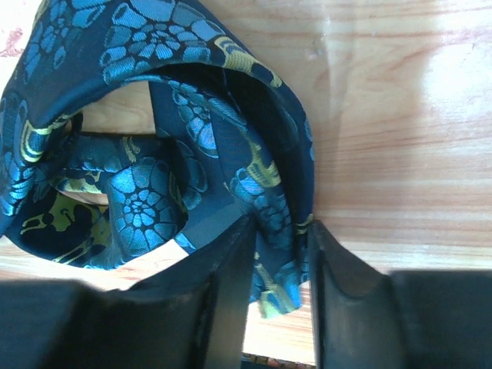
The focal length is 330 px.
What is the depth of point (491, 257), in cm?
13.5
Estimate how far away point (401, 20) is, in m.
0.103
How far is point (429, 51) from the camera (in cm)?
10.5
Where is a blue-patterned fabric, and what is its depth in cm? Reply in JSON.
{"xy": [223, 165], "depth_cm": 12.7}
